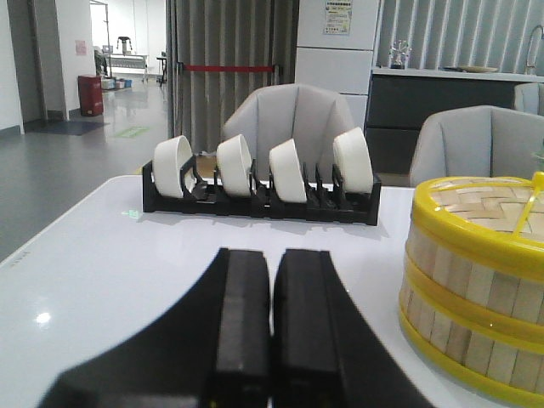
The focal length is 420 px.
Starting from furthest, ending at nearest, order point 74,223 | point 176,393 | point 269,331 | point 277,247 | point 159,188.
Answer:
point 159,188 → point 74,223 → point 277,247 → point 269,331 → point 176,393

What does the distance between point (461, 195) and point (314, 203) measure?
34.1 cm

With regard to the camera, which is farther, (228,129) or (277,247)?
(228,129)

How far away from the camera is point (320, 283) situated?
0.324 feet

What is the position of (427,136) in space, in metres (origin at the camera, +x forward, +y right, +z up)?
(1.073, 0.396, 0.125)

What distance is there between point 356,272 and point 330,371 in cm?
50.0

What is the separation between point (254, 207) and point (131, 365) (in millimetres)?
645

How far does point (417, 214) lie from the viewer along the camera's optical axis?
41.0 centimetres

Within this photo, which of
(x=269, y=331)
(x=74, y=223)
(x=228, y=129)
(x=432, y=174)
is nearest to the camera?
(x=269, y=331)

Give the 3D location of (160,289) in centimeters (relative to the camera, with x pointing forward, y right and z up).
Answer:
(49.5, -13.3, -12.3)

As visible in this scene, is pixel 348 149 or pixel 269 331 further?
pixel 348 149

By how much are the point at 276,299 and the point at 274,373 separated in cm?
2.9

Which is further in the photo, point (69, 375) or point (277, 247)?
point (277, 247)

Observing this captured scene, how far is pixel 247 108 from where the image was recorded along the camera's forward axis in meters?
1.55

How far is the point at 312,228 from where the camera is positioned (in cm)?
68.9

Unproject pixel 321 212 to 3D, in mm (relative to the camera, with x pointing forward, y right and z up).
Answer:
(708, 83, -46)

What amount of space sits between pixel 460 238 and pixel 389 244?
0.964 feet

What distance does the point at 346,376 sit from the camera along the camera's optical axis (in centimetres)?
7.2

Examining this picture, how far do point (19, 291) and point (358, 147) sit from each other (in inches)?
20.46

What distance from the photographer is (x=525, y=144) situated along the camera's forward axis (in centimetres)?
105.5

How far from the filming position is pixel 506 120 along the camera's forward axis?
43.14 inches

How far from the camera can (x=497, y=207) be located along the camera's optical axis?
37.4 centimetres

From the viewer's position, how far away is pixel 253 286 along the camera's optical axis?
0.10 m
